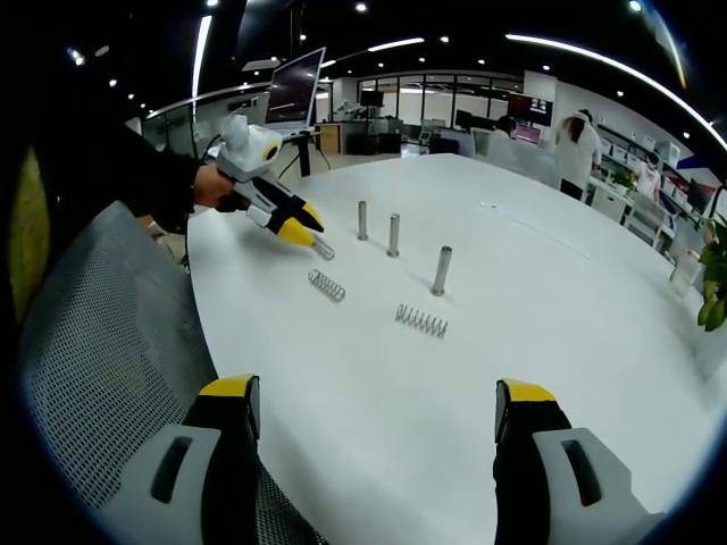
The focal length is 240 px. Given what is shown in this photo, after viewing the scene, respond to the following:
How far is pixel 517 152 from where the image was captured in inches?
38.51

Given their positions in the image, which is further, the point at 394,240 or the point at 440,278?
the point at 394,240

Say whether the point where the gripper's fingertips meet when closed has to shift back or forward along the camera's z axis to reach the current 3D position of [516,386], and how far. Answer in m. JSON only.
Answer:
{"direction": "back", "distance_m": 0.035}

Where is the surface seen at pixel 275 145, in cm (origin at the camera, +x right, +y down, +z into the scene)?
(-12.4, -17.0, 25.9)

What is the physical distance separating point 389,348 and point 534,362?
0.15 meters

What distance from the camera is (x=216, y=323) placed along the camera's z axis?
0.23 metres

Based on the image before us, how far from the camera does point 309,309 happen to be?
0.820 feet

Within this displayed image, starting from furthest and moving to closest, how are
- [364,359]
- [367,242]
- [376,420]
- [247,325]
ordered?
[367,242], [247,325], [364,359], [376,420]

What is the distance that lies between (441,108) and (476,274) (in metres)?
5.94

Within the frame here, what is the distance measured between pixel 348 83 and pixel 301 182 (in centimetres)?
615.0

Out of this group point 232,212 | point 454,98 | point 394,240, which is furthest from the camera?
point 454,98

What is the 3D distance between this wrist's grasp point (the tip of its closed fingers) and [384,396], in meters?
0.06

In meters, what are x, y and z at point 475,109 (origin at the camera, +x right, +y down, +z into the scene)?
(2.398, -3.911, 4.221)

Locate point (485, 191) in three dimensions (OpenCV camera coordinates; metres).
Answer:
(0.321, -0.245, 0.598)

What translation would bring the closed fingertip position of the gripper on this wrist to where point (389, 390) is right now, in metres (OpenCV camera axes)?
(0.010, 0.029, 0.054)

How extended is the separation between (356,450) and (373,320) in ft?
0.42

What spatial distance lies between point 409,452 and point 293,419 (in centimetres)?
9.0

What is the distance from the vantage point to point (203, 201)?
0.901 ft

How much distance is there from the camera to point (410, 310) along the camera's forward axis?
0.24 m

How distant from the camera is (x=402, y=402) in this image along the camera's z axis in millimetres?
170

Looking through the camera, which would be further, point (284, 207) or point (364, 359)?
point (284, 207)

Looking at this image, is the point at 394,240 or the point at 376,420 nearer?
the point at 376,420

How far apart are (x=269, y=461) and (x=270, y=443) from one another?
0.01 meters

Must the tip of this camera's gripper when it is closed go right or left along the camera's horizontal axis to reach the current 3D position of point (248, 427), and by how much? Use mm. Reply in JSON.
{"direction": "left", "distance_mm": 53}

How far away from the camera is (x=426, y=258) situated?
326 mm

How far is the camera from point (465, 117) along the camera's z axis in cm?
400.5

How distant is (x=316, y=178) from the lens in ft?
2.12
